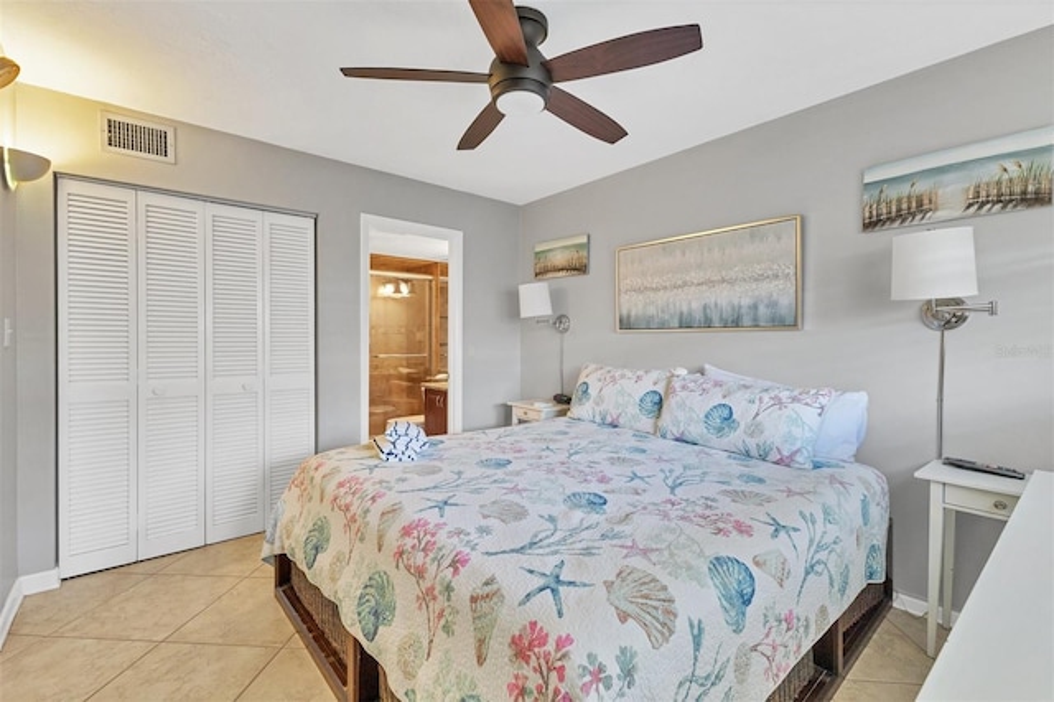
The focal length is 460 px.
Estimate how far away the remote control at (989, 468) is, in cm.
181.5
